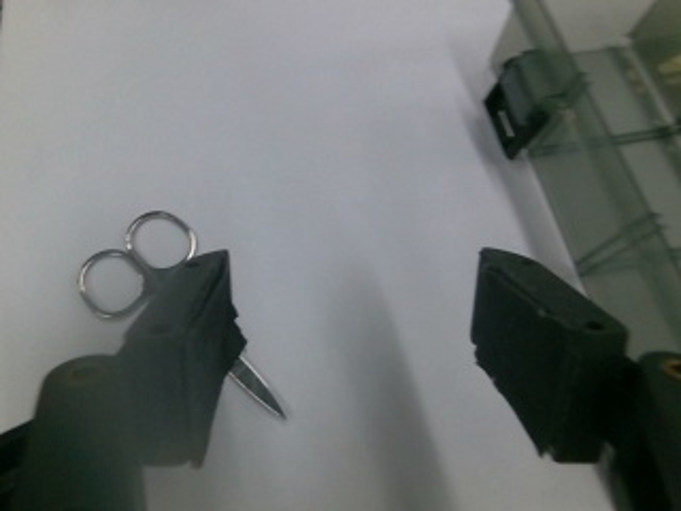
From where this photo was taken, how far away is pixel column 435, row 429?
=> 14.1cm
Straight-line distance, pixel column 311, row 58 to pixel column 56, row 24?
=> 11.5cm
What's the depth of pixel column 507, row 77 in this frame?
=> 16.4cm
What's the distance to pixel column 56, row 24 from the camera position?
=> 19.5cm
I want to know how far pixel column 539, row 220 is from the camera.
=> 16.9cm
